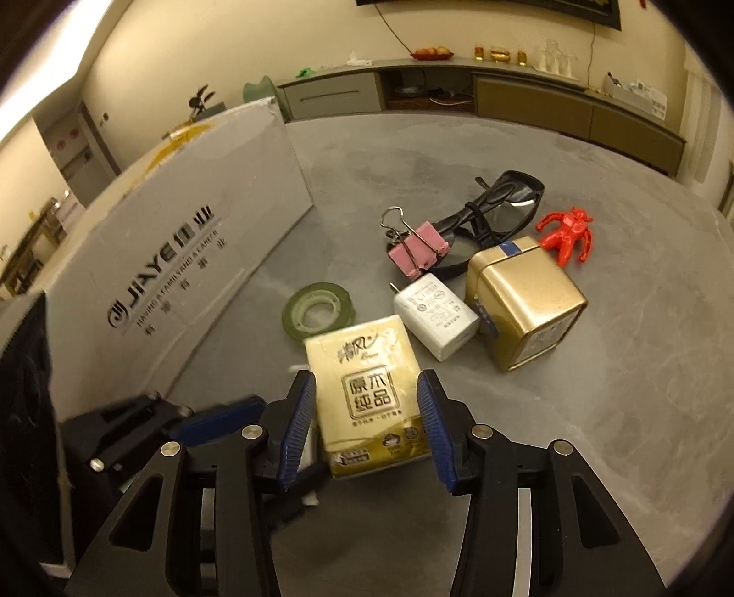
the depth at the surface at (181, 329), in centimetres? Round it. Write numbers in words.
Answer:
eighteen centimetres
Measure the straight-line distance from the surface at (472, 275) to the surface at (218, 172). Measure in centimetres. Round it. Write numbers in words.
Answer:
eighteen centimetres
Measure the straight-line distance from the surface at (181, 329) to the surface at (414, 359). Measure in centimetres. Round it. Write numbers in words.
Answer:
sixteen centimetres
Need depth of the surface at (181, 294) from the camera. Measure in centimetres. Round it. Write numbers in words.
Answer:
seventeen centimetres
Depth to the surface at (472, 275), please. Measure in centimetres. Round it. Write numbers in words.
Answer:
fourteen centimetres
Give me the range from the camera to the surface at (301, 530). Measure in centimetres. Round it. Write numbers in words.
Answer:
eleven centimetres
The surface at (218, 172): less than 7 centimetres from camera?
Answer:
no
